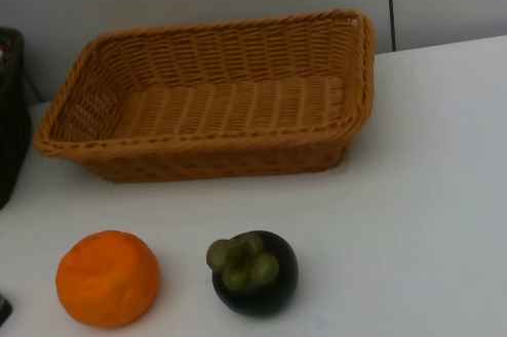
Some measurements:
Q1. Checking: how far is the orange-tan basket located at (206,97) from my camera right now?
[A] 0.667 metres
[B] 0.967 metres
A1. [A]

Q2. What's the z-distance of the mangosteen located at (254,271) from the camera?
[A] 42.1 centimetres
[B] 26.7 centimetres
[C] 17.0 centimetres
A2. [A]

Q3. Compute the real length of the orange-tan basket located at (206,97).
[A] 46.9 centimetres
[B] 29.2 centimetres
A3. [B]

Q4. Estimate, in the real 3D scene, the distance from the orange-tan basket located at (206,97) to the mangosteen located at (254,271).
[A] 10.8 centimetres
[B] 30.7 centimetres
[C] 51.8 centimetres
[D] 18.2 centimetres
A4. [B]

